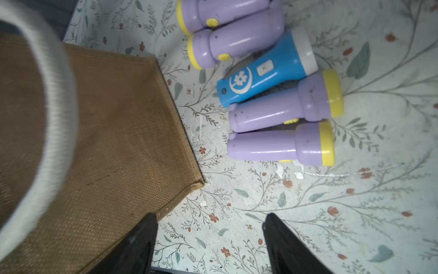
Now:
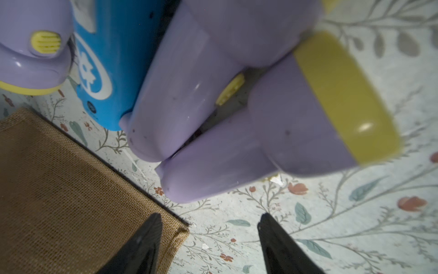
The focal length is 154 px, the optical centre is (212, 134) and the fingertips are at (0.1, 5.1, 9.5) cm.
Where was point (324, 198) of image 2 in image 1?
[297, 194]
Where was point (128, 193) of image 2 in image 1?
[182, 141]
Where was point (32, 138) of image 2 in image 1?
[149, 76]
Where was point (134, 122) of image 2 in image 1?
[244, 110]
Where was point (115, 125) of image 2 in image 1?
[226, 104]
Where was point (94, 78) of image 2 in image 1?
[241, 84]
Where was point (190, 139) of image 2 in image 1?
[262, 129]
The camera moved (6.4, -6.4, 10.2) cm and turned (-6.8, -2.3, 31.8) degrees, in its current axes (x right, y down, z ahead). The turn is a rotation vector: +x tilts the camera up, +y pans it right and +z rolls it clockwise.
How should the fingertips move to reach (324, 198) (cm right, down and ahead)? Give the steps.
Same point in image 1: (297, 194)
Lens distortion: small
Corrected for the turn = (297, 194) rotated by (6.8, 2.3, -31.8) degrees = (317, 121)
Parallax in y = 121 − 198 = -77 px
Pixels from centre = 121 − 134 = -13 px
Depth = (focal length × move down − pixels from centre × move ahead) / parallax = (154 × (-6.4) − (-13) × 10.2) / (-77) = (-985.6 − (-132.6)) / (-77) = -853 / (-77) = 11.1 cm
Right of the camera ≈ 8.1 cm
Down from the camera ≈ 4.3 cm
From the fingertips = (right, down, depth) − fingertips = (8.1, 4.3, 11.1) − (0.1, 5.1, 9.5) = (8.0, -0.8, 1.6) cm
Between the fingers? no
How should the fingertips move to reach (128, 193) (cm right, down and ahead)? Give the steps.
Same point in image 1: (182, 141)
Lens distortion: small
Corrected for the turn = (182, 141) rotated by (6.8, 2.3, -31.8) degrees = (191, 137)
Parallax in x = 191 − 128 = 63 px
Pixels from centre = 191 − 212 = -21 px
Depth = (focal length × move right − pixels from centre × move ahead) / parallax = (154 × 6.4 − (-21) × 10.2) / 63 = (985.6 − (-214.2)) / 63 = 1199.8 / 63 = 19.0 cm
Right of the camera ≈ -10.3 cm
Down from the camera ≈ 6.8 cm
From the fingertips = (right, down, depth) − fingertips = (-10.3, 6.8, 19.0) − (0.1, 5.1, 9.5) = (-10.4, 1.7, 9.5) cm
Between the fingers? no
